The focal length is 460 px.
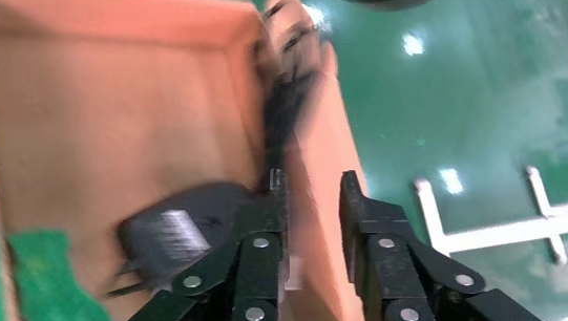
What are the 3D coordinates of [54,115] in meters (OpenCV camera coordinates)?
(-0.139, -0.027, 0.278)

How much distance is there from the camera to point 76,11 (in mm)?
291

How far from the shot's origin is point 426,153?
153.2 cm

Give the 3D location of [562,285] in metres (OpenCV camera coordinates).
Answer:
(1.006, 0.454, 1.624)

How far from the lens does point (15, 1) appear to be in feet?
0.882

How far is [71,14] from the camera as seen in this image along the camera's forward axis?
0.292 meters

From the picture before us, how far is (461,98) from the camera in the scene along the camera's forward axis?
1732 mm

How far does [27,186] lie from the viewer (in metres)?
0.258

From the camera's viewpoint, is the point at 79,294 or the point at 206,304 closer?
the point at 206,304

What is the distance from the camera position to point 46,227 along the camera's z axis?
0.842 ft

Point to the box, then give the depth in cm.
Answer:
(100, 78), 30.3 cm

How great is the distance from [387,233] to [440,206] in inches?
57.74

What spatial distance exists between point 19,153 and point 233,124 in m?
0.148

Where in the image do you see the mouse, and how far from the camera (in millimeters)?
(177,229), 287 millimeters

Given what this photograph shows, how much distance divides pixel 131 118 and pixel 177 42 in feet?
0.249

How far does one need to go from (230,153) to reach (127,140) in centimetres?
7.7

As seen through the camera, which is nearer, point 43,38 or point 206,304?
point 206,304

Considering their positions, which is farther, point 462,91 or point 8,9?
point 462,91

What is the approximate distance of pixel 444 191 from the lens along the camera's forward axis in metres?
1.521
